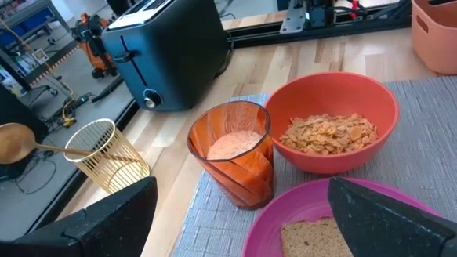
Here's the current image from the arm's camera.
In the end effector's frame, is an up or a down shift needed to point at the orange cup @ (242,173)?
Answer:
down
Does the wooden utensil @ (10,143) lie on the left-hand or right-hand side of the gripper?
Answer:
left
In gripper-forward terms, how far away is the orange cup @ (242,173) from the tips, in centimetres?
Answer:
~13.3 centimetres
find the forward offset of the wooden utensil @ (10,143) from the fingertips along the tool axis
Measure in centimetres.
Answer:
~17.5 centimetres
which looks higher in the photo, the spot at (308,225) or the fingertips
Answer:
the fingertips
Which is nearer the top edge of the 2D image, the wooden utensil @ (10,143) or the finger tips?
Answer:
the wooden utensil @ (10,143)
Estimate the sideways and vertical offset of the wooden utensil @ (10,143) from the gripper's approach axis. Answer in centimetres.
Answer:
left: 25.3 centimetres, then down: 4.4 centimetres
